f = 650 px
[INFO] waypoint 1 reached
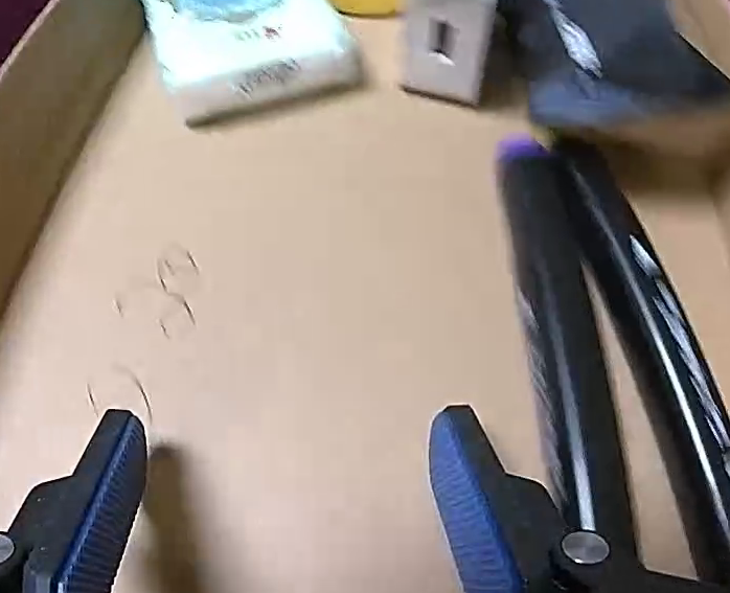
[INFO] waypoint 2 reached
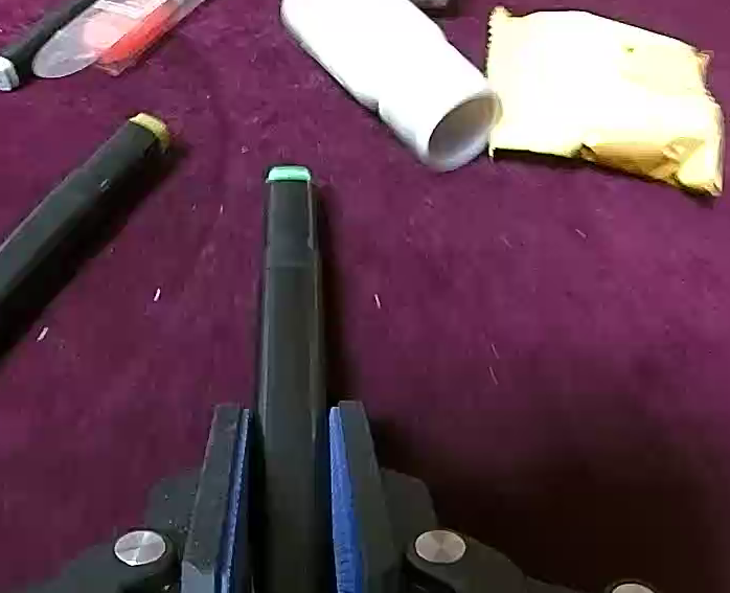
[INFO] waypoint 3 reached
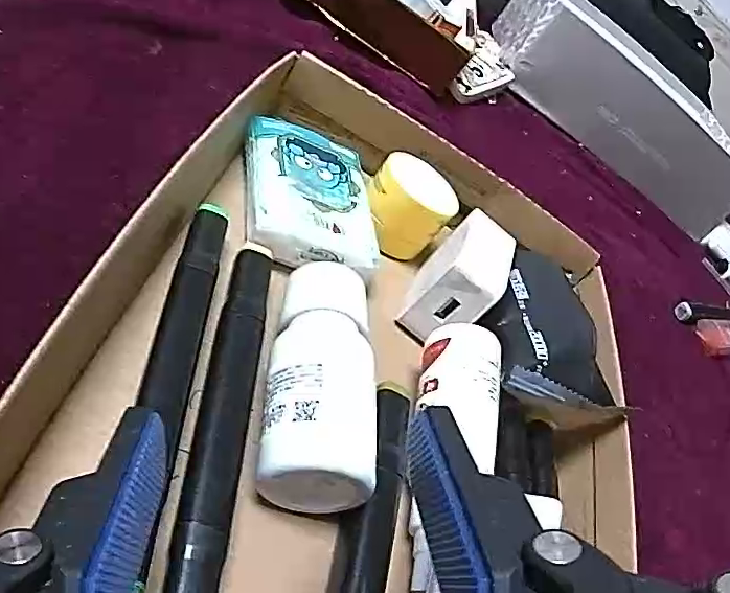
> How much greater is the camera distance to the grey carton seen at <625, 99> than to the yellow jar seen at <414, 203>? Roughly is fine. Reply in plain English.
By about 27cm.
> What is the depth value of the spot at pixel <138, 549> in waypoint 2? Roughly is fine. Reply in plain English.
It's about 7cm away.
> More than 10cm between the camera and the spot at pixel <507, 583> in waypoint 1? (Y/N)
N
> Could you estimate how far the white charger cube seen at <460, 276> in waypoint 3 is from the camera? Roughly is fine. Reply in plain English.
Depth: 24cm.
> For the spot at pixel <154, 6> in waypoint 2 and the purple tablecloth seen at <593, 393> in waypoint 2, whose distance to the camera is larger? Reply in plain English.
The more distant is the spot at pixel <154, 6> in waypoint 2.
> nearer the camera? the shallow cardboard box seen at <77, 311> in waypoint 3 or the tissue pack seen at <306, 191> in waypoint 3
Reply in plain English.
It looks like the shallow cardboard box is nearer.
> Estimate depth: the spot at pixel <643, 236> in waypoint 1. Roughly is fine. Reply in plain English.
The camera is 14cm from the spot at pixel <643, 236> in waypoint 1.
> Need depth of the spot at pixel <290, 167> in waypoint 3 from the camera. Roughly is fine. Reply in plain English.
Around 25cm.
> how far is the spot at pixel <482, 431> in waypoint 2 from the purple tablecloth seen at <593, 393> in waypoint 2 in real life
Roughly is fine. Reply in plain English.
That's roughly 3cm.
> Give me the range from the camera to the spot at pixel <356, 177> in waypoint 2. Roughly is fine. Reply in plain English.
18cm or so.
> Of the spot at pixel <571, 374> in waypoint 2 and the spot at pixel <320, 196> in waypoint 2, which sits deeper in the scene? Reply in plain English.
The spot at pixel <320, 196> in waypoint 2 is deeper.
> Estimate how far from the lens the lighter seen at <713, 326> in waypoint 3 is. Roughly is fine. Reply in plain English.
Maybe 48cm.
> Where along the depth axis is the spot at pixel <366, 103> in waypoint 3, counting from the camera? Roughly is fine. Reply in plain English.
It's roughly 30cm from the lens.
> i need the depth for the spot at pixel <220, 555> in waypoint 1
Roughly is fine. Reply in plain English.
Depth: 12cm.
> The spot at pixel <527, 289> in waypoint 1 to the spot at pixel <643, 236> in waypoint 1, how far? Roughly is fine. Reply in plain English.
Approximately 3cm.
